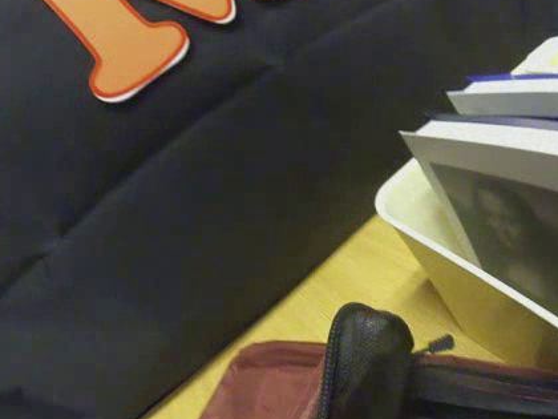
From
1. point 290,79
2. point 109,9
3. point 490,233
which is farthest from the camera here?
point 290,79

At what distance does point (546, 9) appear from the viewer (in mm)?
648

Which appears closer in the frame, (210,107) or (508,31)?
(210,107)

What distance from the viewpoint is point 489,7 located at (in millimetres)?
616

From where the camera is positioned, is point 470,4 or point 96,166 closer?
point 96,166

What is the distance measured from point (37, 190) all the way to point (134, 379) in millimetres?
359

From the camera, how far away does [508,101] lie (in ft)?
0.965

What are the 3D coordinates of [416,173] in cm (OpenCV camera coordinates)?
(12.7, -4.1, 38.2)

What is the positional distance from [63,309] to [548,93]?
0.598 meters

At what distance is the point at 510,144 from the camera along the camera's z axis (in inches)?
8.63

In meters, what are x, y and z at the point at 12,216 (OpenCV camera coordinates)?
(-0.322, -0.003, 0.446)

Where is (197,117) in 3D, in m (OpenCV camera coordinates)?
(-0.096, -0.128, 0.497)

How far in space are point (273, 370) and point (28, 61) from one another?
0.483 metres

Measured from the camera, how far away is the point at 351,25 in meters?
0.536

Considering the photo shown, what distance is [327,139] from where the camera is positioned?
0.572 metres

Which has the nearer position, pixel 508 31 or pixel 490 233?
pixel 490 233

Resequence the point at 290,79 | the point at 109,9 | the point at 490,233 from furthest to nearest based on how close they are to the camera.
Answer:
1. the point at 290,79
2. the point at 109,9
3. the point at 490,233

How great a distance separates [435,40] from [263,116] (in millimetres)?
320

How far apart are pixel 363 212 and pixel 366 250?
6.9cm

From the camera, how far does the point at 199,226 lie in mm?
543

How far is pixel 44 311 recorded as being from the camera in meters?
0.498

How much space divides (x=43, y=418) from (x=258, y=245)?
1.625ft

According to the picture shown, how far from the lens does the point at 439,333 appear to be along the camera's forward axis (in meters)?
0.456
